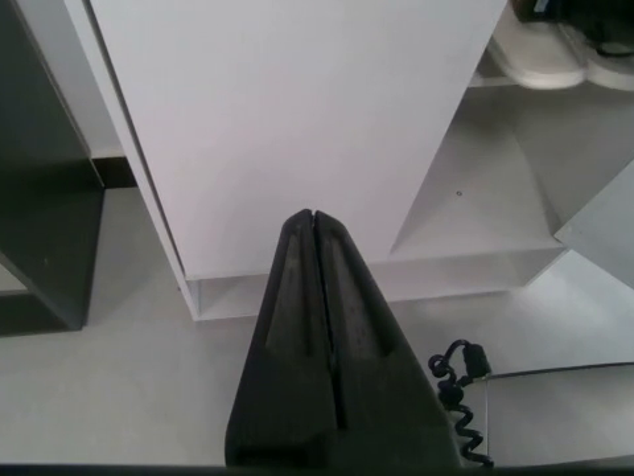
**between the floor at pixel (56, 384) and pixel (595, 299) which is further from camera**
pixel (595, 299)

